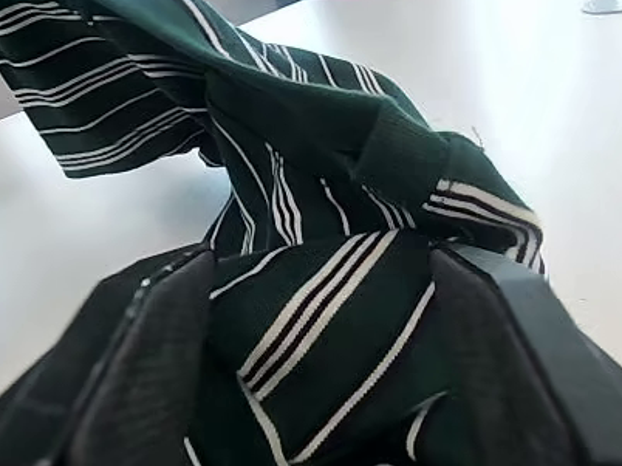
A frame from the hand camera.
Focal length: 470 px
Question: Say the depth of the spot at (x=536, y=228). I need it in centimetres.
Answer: 11.9cm.

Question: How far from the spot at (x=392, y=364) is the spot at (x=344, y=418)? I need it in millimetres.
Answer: approx 16mm

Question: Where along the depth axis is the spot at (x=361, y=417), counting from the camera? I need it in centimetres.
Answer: 10.6cm, roughly.

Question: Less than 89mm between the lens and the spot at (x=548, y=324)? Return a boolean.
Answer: true

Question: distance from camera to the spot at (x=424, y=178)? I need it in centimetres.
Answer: Roughly 11.4cm.

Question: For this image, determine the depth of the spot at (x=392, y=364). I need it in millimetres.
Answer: 108mm from the camera.

